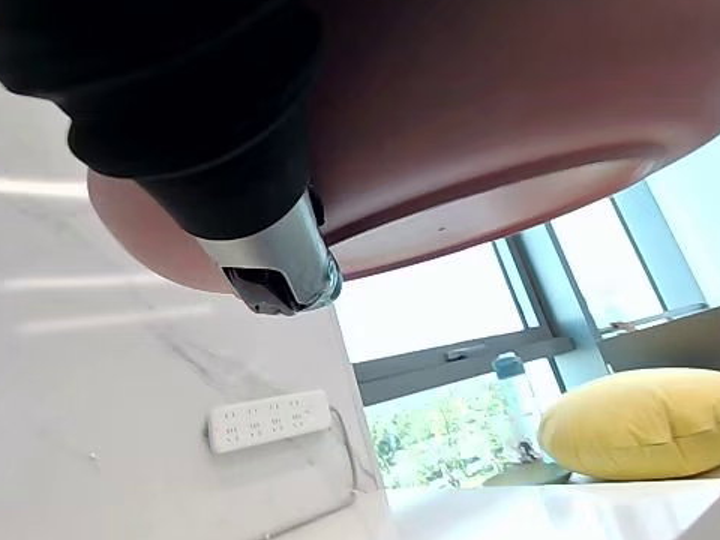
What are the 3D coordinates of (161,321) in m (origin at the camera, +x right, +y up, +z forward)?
(-0.293, -0.077, 0.642)

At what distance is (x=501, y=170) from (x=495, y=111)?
1.3 centimetres

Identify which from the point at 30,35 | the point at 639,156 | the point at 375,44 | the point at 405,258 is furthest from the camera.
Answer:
the point at 405,258

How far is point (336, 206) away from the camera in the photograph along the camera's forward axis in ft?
0.268

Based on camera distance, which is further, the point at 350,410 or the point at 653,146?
the point at 350,410

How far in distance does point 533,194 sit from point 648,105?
0.027m

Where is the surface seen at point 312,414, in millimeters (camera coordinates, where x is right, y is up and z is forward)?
(-82, -247, 776)

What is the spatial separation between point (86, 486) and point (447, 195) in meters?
0.623

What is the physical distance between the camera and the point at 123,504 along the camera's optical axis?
545mm

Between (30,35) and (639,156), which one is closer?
(30,35)

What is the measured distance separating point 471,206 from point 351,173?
0.035 meters

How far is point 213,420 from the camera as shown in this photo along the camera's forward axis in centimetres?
65.5

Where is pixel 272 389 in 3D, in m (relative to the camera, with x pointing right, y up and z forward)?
(-0.146, -0.198, 0.744)

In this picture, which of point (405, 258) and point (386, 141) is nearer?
point (386, 141)

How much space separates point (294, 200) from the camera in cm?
6.4

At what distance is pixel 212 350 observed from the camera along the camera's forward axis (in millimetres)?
688

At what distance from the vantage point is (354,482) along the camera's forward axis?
2.658 ft

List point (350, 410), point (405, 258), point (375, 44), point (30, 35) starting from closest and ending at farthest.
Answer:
point (30, 35)
point (375, 44)
point (405, 258)
point (350, 410)

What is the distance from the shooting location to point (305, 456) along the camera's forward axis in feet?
2.479

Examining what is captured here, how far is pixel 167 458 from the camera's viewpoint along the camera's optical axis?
1.962ft

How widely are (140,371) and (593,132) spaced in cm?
64.9

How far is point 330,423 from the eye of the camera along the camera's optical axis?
2.626 feet

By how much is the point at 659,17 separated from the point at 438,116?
0.099ft
